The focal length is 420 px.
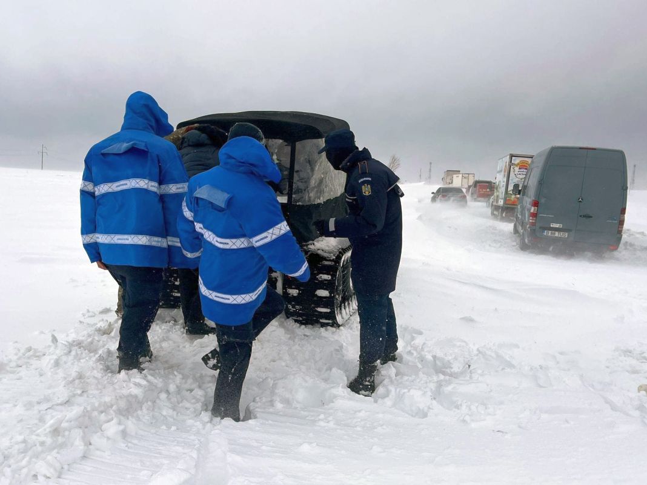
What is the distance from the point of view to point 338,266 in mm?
3931

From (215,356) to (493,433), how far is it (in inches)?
73.1

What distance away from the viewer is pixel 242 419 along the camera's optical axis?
262cm

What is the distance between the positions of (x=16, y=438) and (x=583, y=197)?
10663 millimetres

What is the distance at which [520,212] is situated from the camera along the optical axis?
11.8 metres

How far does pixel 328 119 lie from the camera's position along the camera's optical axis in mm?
4500

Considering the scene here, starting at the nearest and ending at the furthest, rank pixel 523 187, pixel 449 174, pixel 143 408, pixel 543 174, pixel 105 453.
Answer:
pixel 105 453 < pixel 143 408 < pixel 543 174 < pixel 523 187 < pixel 449 174

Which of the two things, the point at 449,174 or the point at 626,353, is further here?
the point at 449,174

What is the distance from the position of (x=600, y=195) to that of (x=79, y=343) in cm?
1029

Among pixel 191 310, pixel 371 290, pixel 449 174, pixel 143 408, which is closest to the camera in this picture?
pixel 143 408

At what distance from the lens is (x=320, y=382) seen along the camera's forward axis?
303 centimetres

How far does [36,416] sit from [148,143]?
174cm

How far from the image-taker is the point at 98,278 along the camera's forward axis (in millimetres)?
5880

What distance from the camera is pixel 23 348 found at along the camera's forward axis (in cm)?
335

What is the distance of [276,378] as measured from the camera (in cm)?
311

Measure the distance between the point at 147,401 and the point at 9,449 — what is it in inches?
29.9

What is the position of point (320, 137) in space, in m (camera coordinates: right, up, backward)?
(-0.03, 1.02, -4.05)

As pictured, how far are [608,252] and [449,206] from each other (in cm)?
1376

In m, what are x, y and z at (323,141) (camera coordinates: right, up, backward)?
(0.00, 1.05, -4.30)

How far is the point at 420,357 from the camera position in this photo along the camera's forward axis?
3531 mm

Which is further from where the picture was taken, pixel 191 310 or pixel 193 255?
pixel 191 310

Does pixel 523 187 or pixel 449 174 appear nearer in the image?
pixel 523 187

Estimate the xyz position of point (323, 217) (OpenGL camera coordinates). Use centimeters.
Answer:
(0, 26, -420)
